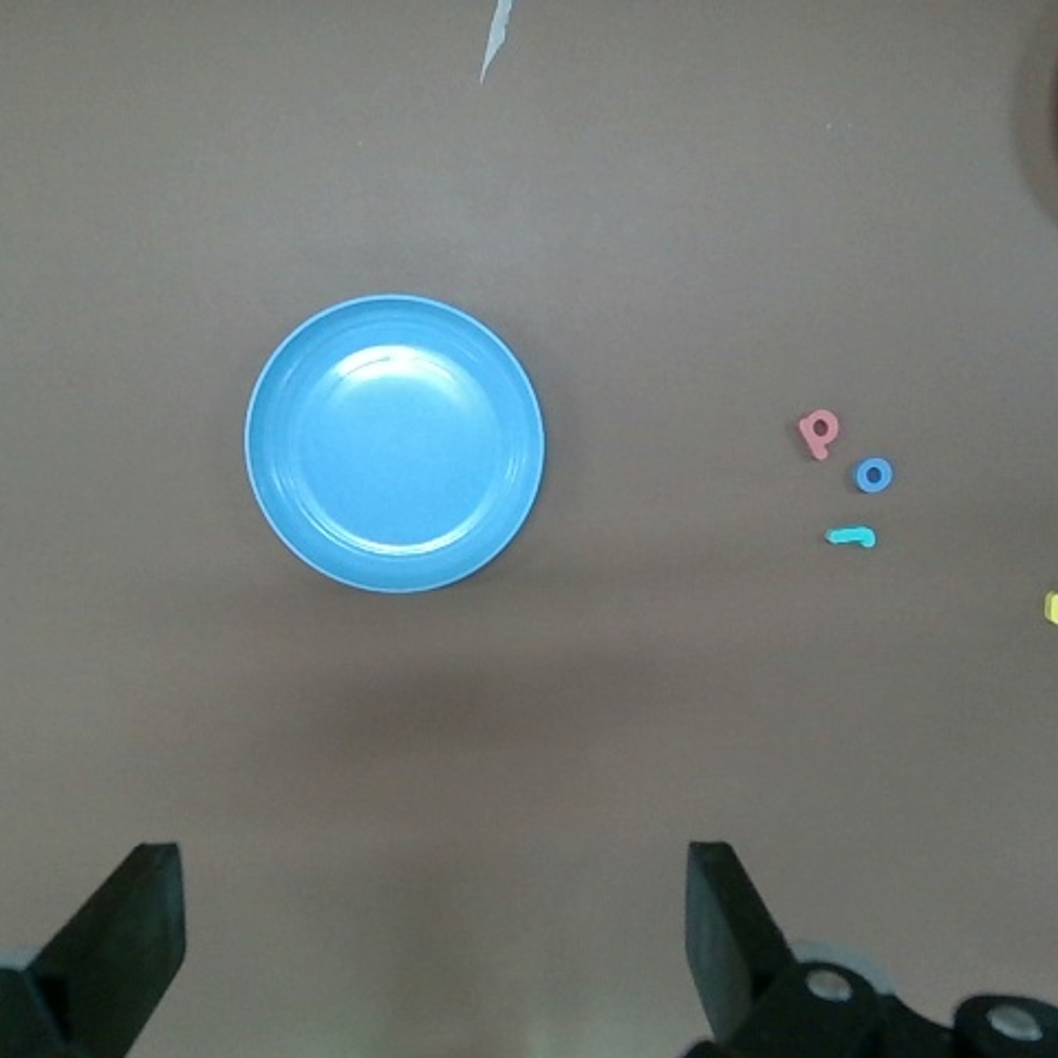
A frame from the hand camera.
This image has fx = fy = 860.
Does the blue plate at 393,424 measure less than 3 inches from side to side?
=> no
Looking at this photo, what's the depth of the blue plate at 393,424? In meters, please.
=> 0.582 meters
